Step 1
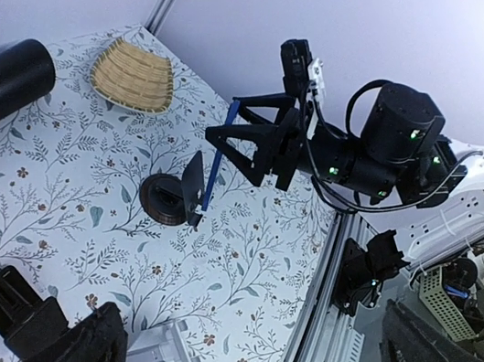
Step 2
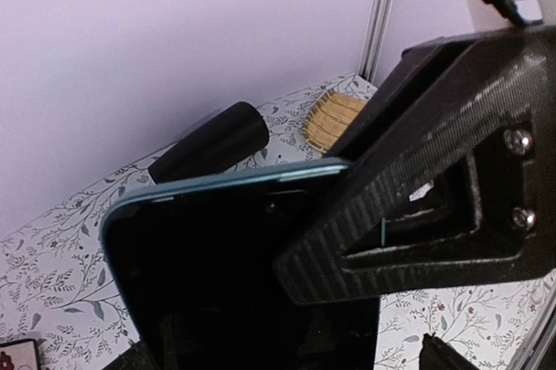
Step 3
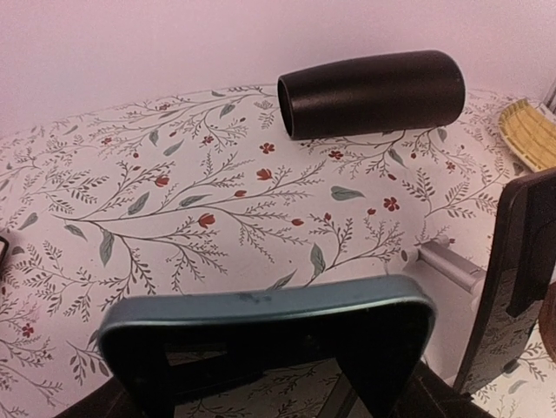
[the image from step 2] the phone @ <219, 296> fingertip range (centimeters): 3.7
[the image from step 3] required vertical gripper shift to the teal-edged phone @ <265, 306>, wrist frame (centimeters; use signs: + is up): 4.5
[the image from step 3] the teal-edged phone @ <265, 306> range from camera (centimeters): 5.6
